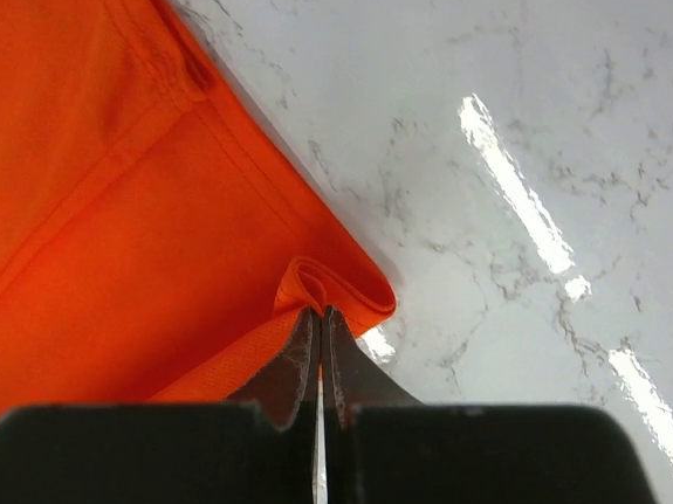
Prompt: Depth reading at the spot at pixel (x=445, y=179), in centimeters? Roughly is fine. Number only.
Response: 17

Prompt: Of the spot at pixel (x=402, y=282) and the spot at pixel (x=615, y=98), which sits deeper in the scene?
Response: spot at pixel (x=402, y=282)

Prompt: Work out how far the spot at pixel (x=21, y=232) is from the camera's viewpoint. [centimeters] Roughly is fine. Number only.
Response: 20

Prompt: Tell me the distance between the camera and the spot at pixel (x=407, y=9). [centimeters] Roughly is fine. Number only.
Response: 15

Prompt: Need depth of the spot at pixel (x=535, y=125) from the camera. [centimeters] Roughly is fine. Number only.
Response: 16

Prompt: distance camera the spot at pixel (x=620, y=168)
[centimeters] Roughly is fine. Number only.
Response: 16

